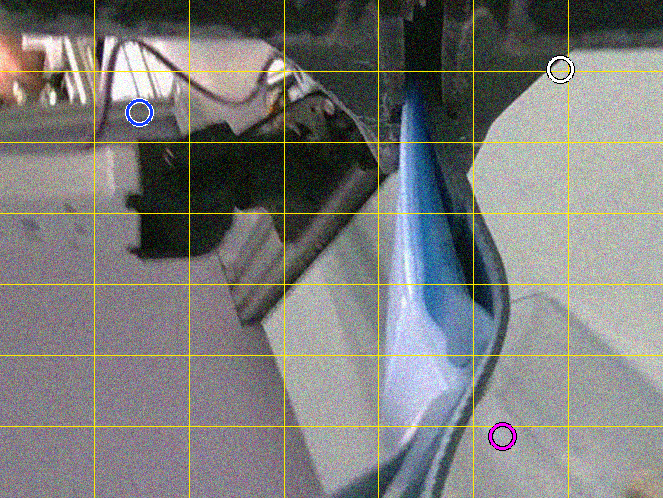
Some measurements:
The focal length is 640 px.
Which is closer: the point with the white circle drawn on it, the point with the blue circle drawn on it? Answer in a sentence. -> The point with the white circle drawn on it.
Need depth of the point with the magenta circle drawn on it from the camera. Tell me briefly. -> Roughly 15.9 in.
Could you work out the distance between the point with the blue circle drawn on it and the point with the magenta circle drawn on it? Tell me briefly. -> About 25.0 in.
